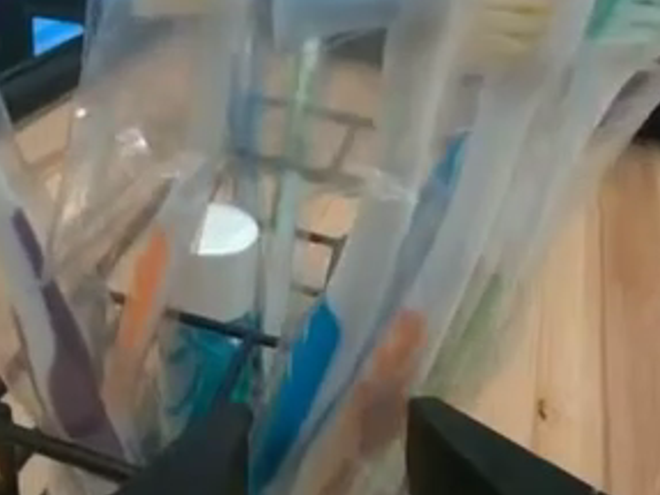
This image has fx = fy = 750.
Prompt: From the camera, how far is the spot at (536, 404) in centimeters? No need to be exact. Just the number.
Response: 29

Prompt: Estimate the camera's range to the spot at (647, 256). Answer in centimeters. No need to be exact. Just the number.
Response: 40

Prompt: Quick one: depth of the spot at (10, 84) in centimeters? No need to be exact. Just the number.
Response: 42

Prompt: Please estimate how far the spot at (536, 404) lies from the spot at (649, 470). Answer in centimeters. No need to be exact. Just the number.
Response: 4

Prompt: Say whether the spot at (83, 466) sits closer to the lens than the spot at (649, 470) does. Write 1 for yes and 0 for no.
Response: 1

